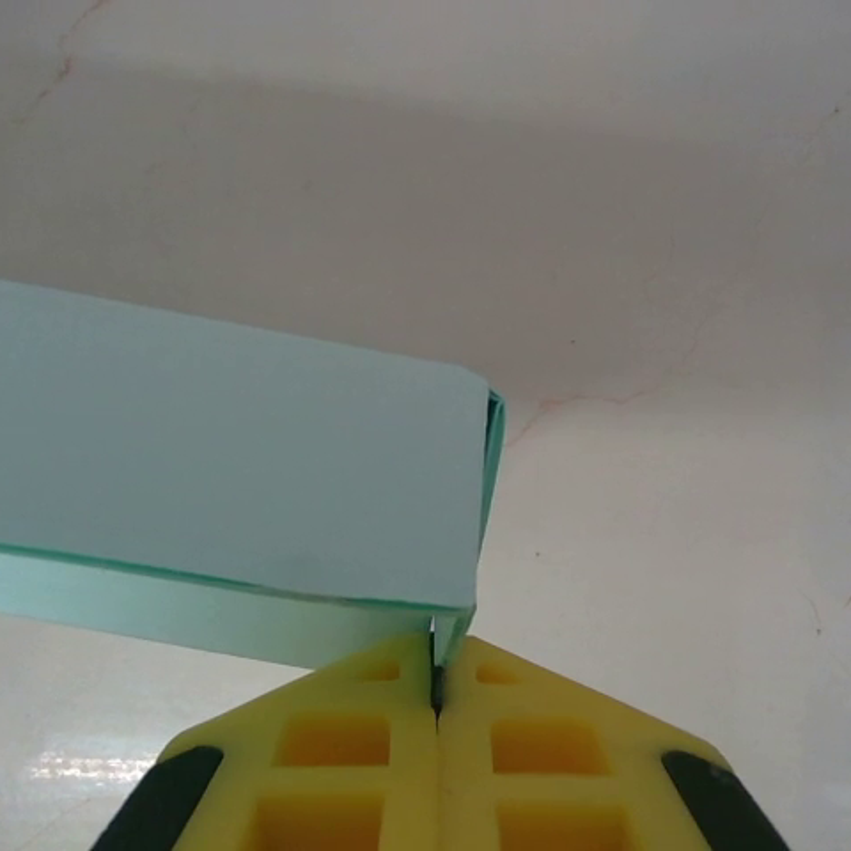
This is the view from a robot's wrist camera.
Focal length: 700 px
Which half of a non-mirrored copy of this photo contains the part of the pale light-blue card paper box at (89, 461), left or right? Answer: left
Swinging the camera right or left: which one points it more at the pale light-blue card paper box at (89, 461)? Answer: left
